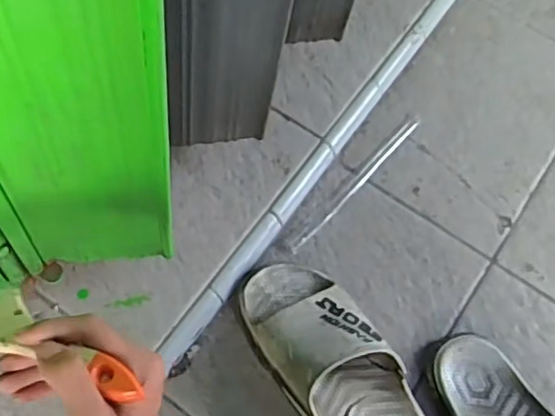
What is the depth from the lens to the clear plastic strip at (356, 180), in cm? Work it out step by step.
Opposite edges: (415, 119), (292, 251)
Actual size across the view ≈ 18.6 cm
Size in pixels = √((415 - 292)² + (251 - 119)²) = 180 px
Focal length ≈ 640 px
Distance from the camera = focal length · actual size / size in pixels = 640 · 18.6 / 180 = 66.1 cm
